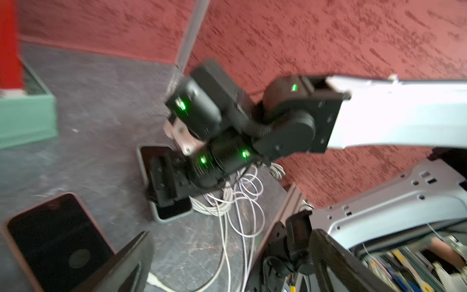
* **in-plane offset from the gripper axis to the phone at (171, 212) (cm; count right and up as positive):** (-11, -14)
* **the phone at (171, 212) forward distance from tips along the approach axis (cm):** 14
